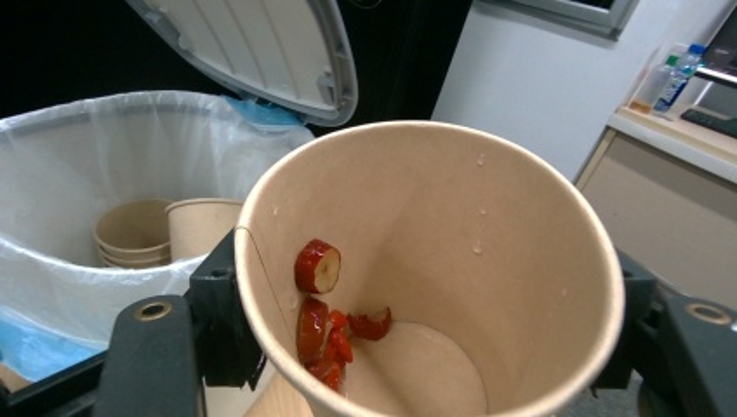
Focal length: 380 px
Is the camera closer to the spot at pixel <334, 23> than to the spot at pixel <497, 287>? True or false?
false

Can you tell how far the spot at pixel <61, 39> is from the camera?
about 30 in

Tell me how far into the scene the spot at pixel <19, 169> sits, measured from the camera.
about 10 in

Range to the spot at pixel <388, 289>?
about 6 in

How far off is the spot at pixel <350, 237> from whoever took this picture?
about 5 in

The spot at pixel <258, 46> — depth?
about 10 in

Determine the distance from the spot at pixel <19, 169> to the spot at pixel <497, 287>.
about 12 in

